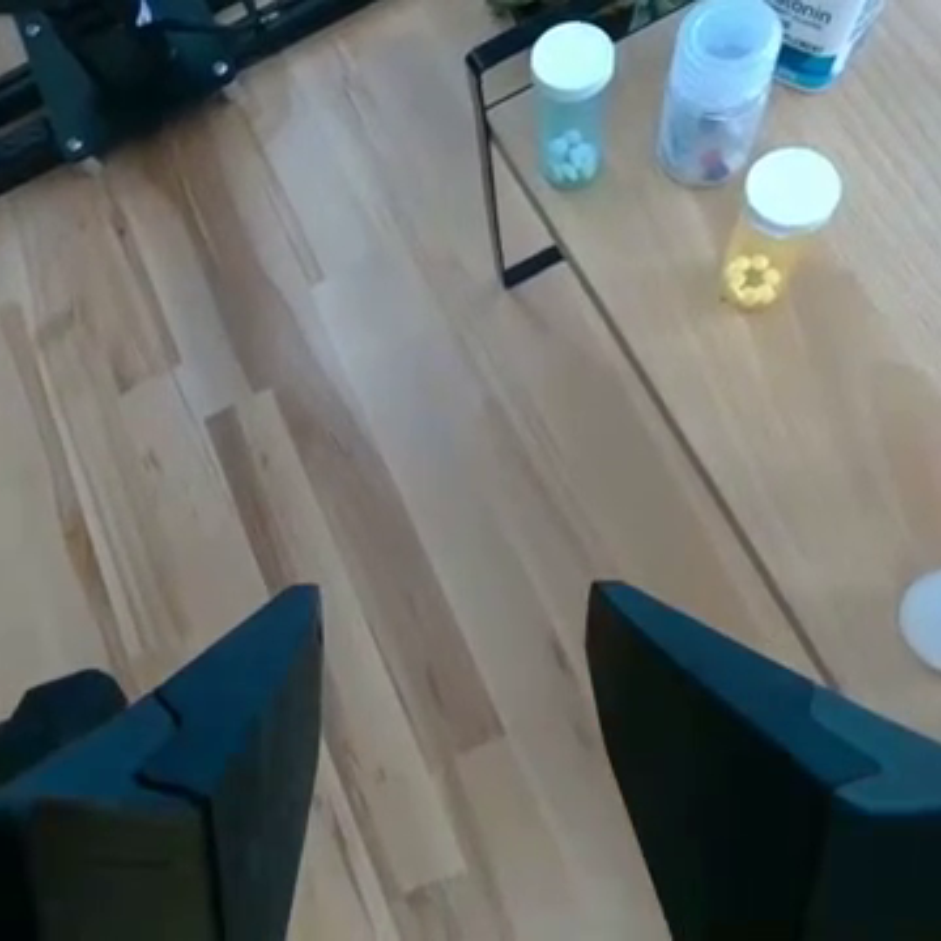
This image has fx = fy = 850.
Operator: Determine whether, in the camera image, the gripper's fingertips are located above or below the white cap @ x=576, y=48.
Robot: In the camera image, the gripper's fingertips are below the white cap @ x=576, y=48.
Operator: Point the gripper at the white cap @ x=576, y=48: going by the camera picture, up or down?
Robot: Shift up, then it points at the white cap @ x=576, y=48.
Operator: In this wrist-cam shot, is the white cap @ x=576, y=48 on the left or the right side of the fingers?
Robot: Looks like right.
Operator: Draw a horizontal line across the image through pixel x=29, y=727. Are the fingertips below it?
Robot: No.
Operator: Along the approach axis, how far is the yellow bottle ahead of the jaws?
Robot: 16.7 centimeters in the pointing direction.
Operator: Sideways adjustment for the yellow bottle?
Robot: 10.9 centimeters to the right.
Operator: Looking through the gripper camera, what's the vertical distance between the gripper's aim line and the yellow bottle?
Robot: A correction of 4.8 centimeters up.
